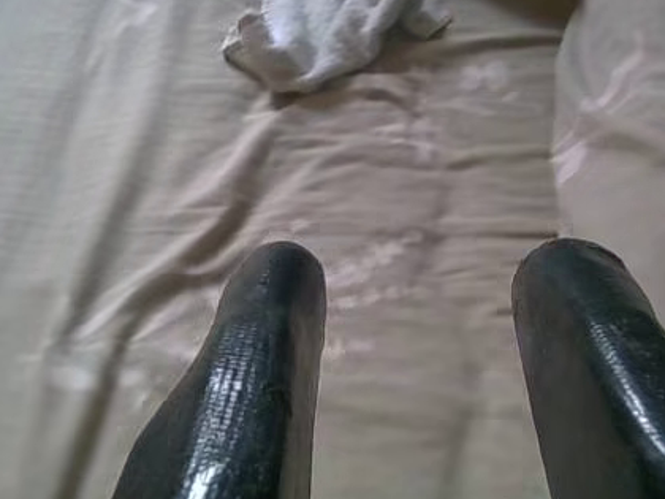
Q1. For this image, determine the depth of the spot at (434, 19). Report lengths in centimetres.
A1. It's roughly 58.2 cm from the lens.

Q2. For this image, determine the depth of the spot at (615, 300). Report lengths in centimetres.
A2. It's roughly 7.7 cm from the lens.

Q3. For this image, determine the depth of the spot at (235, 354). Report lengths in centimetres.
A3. It's roughly 6.9 cm from the lens.

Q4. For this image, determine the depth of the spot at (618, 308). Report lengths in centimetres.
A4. It's roughly 7.5 cm from the lens.

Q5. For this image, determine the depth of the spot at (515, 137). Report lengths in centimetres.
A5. It's roughly 50.1 cm from the lens.

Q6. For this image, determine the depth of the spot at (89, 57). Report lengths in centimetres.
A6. It's roughly 58.4 cm from the lens.

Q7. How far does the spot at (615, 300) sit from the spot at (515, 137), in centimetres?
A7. About 44.8 cm.

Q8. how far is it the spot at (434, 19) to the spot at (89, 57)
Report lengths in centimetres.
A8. Somewhere around 31.3 cm.

